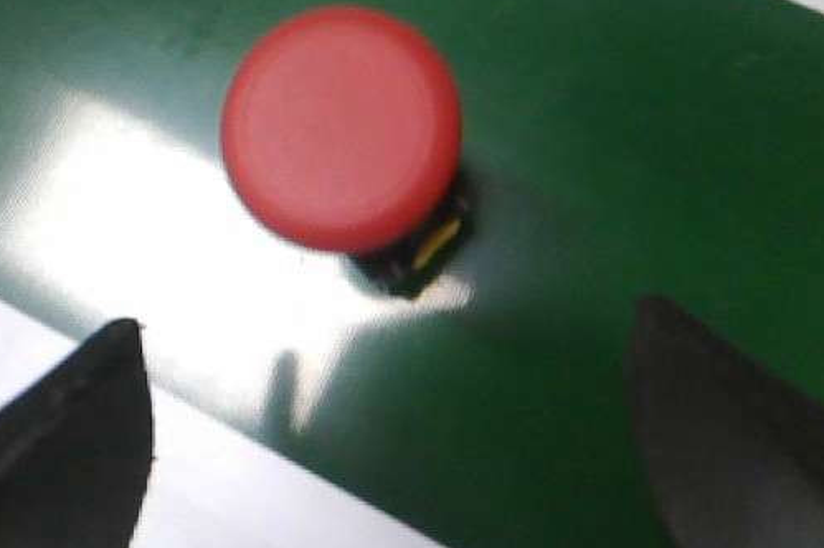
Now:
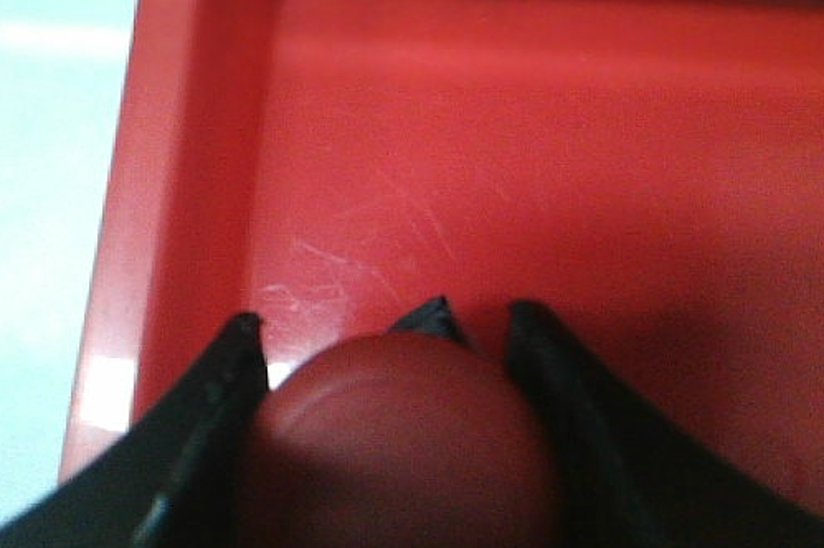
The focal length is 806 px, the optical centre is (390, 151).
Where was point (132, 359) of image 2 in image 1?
out of view
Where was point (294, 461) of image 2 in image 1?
moved
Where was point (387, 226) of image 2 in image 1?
out of view
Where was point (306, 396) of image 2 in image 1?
moved
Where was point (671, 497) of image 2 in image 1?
on the gripper
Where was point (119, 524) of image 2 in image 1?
on the gripper
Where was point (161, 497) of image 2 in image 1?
on the gripper
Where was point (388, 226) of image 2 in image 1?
out of view
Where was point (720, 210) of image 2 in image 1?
out of view
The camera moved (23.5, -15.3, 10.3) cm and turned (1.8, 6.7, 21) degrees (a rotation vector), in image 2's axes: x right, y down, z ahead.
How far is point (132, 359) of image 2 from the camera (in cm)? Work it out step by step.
Match in image 1: out of view, so can't triangulate
Depth ≈ 15.9 cm
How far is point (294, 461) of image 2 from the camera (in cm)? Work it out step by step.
Match in image 1: it moved, so can't triangulate
Depth ≈ 9.0 cm
